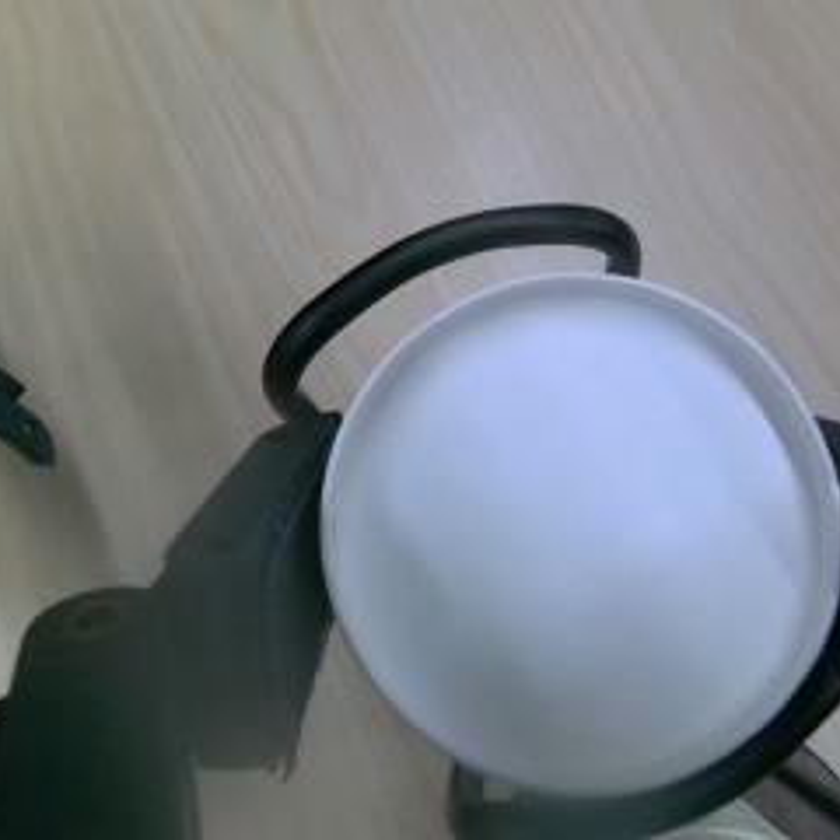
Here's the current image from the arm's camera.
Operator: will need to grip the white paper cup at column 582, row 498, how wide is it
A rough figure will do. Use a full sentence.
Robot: To grasp the white paper cup at column 582, row 498, the gripper must open about 2 in.
